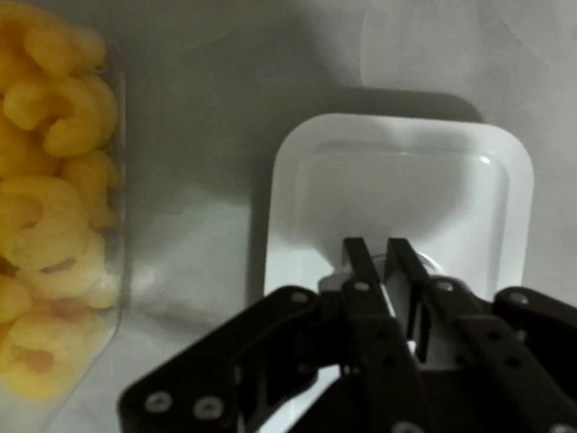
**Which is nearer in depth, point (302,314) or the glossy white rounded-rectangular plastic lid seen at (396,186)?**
point (302,314)

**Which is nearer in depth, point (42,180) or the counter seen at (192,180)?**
point (42,180)

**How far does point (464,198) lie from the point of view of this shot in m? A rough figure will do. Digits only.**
0.21

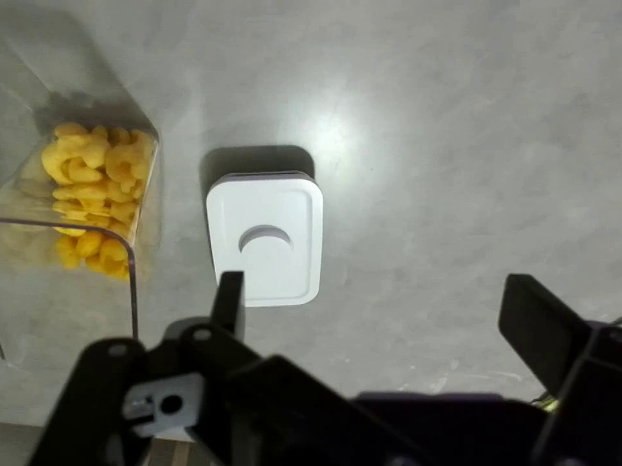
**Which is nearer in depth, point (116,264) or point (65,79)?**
point (65,79)

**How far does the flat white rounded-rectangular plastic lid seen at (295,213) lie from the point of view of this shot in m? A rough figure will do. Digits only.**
0.44

